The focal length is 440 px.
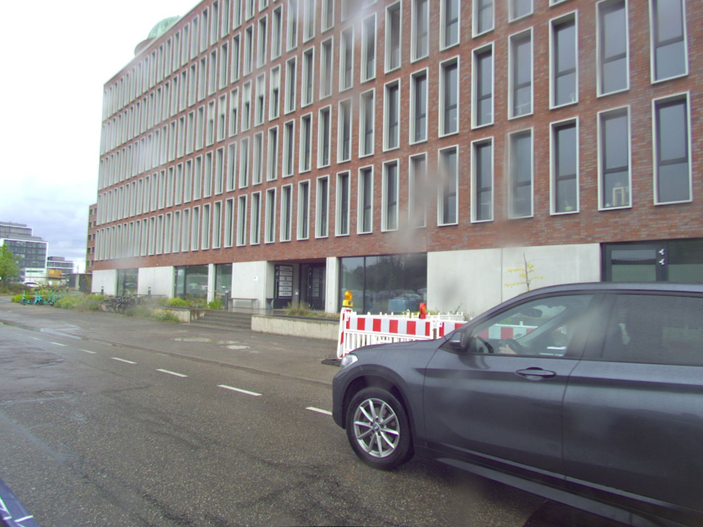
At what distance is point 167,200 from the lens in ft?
105

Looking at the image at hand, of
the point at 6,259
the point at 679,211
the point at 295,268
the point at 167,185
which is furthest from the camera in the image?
the point at 6,259

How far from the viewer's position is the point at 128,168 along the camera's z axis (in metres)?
37.9

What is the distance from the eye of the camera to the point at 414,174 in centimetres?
1800

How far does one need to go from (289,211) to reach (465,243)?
10.7m

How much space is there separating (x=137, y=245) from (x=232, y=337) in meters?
25.8

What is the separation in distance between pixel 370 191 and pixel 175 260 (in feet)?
56.8

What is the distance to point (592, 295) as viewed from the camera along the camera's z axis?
2878 mm

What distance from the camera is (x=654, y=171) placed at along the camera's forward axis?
12.5 metres

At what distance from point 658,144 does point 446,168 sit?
670 cm

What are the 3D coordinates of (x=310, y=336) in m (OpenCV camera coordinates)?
(-1.39, 2.38, 14.74)

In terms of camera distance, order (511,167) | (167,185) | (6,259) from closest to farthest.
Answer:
(511,167) → (167,185) → (6,259)

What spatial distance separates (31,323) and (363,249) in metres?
14.4

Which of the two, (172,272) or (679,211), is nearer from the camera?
(679,211)

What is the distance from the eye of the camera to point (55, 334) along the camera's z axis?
14184 millimetres

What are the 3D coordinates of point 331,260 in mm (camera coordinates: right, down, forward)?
(-963, -129, 20509)

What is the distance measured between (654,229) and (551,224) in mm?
2688

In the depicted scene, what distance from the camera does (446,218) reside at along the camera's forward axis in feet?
56.1

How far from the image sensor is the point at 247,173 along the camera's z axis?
85.9 ft

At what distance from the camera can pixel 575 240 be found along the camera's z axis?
1367cm

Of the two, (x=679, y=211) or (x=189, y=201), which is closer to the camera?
(x=679, y=211)

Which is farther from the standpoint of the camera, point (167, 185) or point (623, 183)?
point (167, 185)

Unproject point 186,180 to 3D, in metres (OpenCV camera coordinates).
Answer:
(-11.63, -5.67, 30.48)
